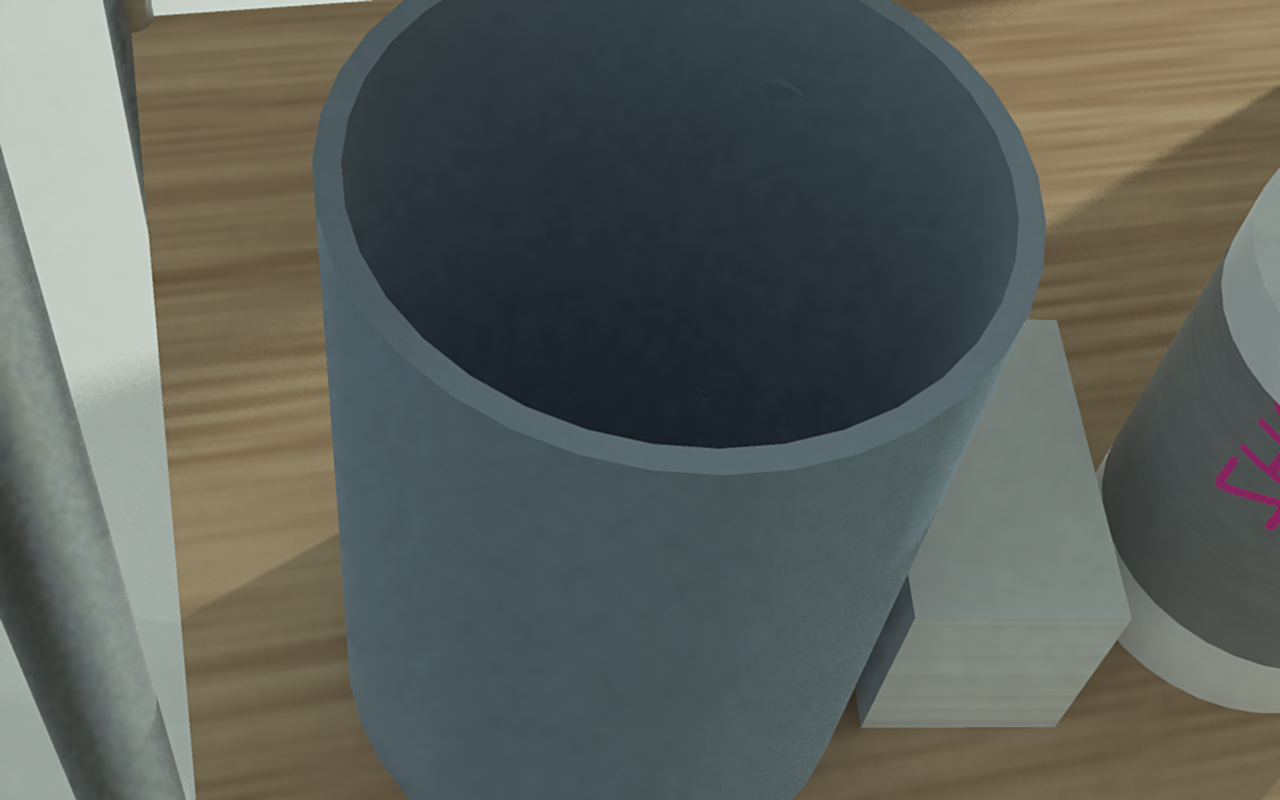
Query: Tell me the distance between the spot at pixel (596, 145) and the mug near (658, 309). [m] Round it. Format: JSON
Result: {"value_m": 0.04}
Query: Say which is more distant from the camera: the mug near (658, 309) or the spot at pixel (172, 613). Format: JSON
Result: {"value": "spot at pixel (172, 613)"}
Query: Where along the depth axis is the spot at pixel (886, 76), counting from the camera, in m? Round it. Format: JSON
Result: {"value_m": 0.20}
Query: the spot at pixel (243, 4) further than 0.39 meters from cam
Format: JSON
Result: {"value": true}
Query: Which is closer: the spot at pixel (493, 345), the spot at pixel (839, 661)? Format: JSON
Result: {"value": "spot at pixel (839, 661)"}
